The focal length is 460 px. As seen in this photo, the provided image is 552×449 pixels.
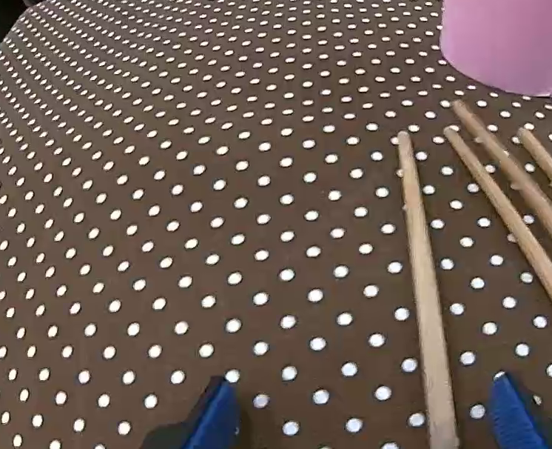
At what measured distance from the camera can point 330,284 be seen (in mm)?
137

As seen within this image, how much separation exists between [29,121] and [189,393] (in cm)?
19.0

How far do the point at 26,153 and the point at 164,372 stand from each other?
14.9 centimetres

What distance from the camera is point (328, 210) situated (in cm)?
15.5

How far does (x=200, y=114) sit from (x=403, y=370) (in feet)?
0.464

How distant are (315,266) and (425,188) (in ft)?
0.162

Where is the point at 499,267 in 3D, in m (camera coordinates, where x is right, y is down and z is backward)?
(0.070, 0.013, -0.130)

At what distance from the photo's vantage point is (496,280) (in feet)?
0.418

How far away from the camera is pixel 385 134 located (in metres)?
0.174

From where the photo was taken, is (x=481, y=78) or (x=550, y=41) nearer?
(x=550, y=41)

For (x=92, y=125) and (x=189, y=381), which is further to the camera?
(x=92, y=125)

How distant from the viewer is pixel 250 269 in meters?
0.145

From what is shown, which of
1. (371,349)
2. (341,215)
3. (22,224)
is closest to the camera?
(371,349)

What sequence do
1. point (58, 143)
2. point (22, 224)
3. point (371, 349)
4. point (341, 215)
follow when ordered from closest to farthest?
point (371, 349) → point (341, 215) → point (22, 224) → point (58, 143)

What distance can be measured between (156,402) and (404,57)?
0.188 meters

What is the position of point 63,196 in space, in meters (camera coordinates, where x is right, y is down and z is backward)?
(-0.093, -0.013, -0.183)

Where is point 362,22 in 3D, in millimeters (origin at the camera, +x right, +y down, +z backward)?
(45, -116, -239)

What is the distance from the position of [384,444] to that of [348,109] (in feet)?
0.442

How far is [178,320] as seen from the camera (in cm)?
13.8

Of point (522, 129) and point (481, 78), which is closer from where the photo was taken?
point (522, 129)

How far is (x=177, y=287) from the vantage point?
145 mm

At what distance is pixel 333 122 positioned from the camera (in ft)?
0.600

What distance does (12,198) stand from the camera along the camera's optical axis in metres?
0.190
